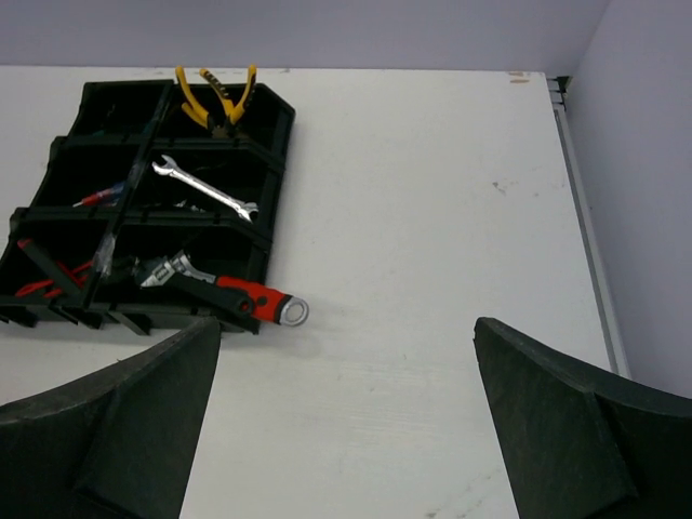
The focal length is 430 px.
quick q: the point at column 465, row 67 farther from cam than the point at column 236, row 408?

Yep

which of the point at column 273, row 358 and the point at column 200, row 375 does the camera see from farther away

The point at column 273, row 358

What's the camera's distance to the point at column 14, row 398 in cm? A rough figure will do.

47 centimeters

